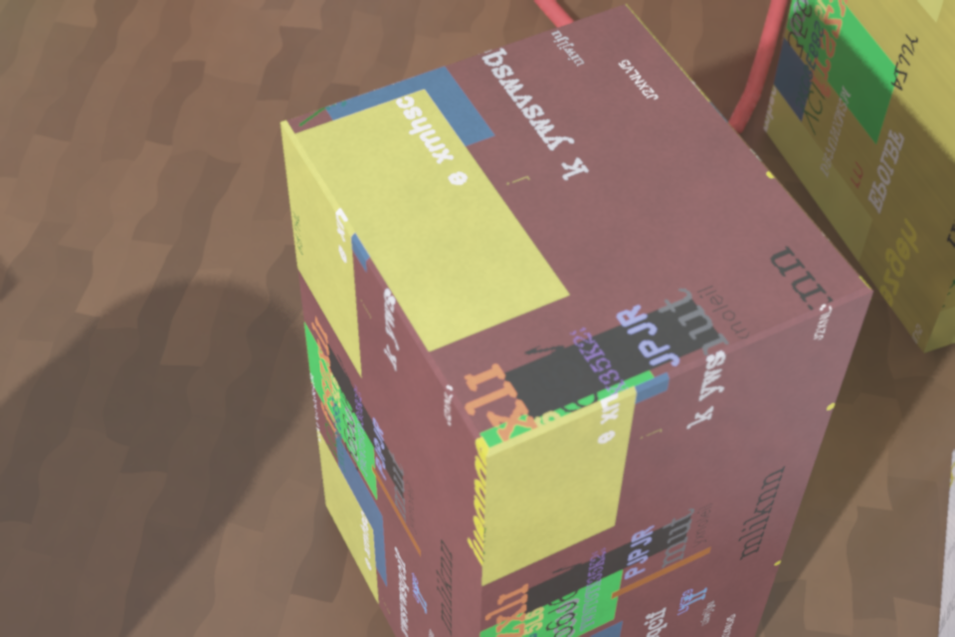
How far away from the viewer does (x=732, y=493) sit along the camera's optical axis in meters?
0.282

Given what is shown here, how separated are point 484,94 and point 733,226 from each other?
51mm

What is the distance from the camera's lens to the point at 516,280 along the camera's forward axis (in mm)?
249

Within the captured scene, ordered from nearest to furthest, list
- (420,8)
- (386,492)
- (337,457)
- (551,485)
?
(551,485) → (386,492) → (337,457) → (420,8)

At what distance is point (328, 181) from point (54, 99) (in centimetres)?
22.3

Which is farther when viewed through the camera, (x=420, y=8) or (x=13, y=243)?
(x=420, y=8)

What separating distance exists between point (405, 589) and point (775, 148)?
194 millimetres

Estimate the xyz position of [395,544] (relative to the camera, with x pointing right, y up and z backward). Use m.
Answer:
(-0.017, -0.046, -0.314)

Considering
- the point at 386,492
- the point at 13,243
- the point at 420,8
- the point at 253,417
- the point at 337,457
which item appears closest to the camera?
the point at 386,492

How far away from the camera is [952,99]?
357 mm

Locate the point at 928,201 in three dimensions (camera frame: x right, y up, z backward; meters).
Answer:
(0.110, 0.029, -0.379)

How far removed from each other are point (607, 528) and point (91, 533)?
6.00 inches

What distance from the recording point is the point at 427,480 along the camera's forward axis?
10.56 inches

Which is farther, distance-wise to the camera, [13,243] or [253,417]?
[13,243]

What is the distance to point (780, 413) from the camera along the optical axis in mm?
267

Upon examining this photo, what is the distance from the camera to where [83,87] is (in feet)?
1.509

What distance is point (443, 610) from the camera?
0.968ft

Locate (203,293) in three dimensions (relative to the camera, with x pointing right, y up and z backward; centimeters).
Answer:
(-7.3, 0.7, -41.3)

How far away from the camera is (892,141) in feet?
1.270

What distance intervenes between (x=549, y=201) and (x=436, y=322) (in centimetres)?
3.2

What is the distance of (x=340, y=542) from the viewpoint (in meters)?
0.367

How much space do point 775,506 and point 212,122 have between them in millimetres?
225

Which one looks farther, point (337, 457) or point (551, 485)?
point (337, 457)
